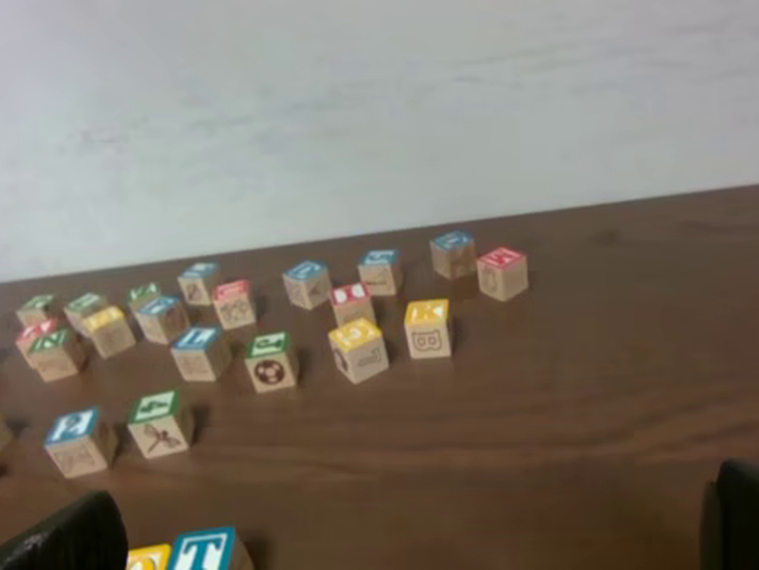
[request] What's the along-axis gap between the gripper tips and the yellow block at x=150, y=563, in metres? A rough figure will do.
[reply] About 0.12 metres.
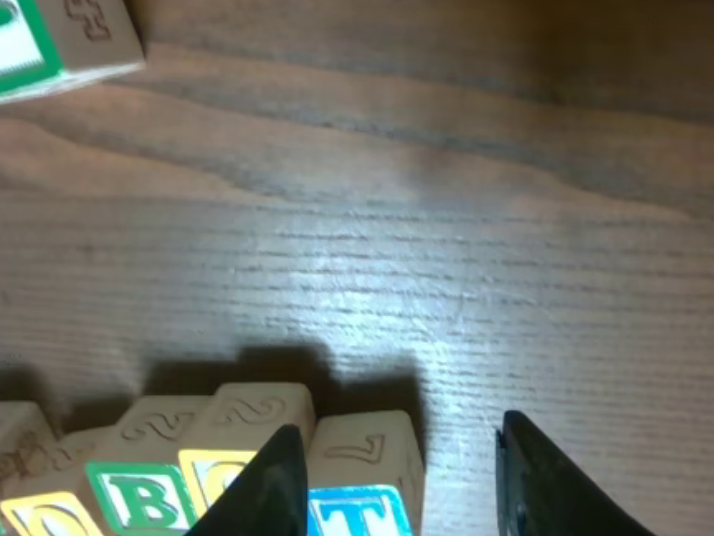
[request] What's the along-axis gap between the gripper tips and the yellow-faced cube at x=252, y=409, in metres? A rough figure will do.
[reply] About 0.05 metres.
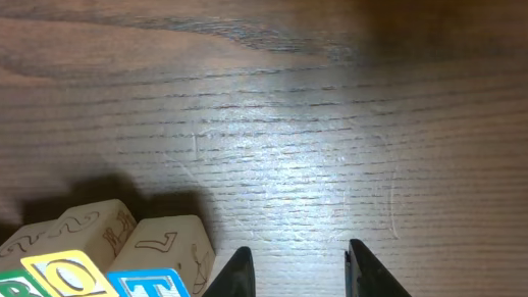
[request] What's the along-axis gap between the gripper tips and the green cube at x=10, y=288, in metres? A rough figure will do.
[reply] About 0.03 metres.
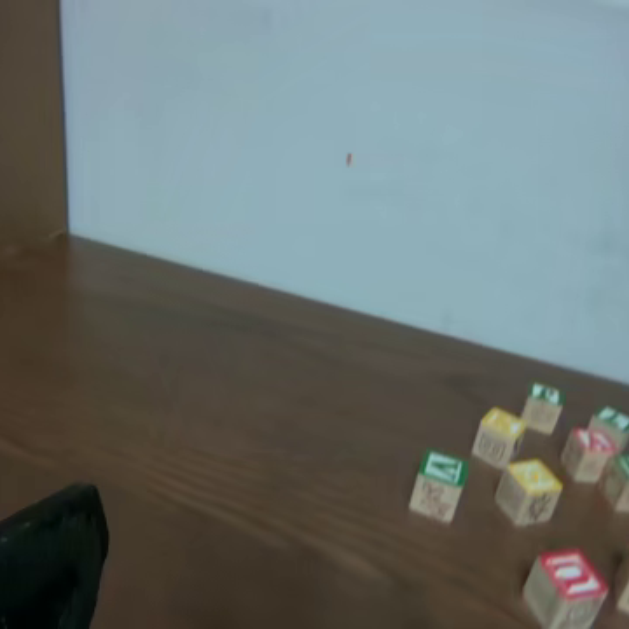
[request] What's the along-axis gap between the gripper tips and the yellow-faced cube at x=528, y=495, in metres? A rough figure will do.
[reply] About 0.21 metres.
